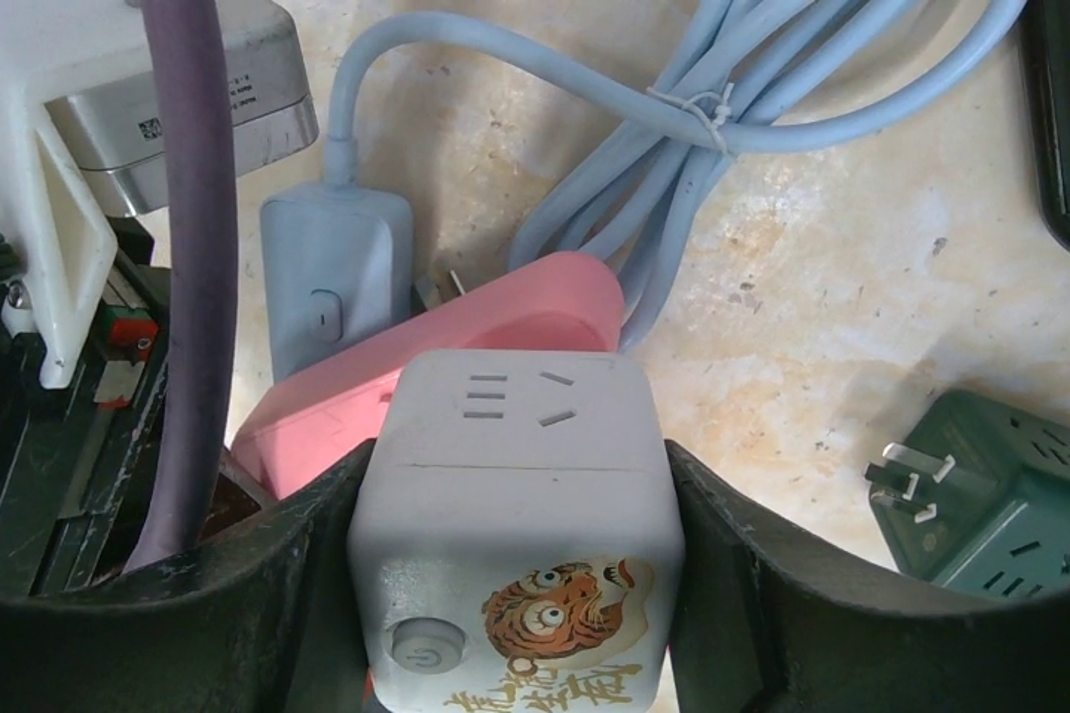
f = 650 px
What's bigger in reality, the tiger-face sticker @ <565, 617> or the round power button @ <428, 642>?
the tiger-face sticker
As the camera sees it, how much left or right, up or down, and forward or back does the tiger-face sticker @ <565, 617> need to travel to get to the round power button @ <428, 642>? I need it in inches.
0.9 inches left, 0.2 inches down, 0.1 inches forward
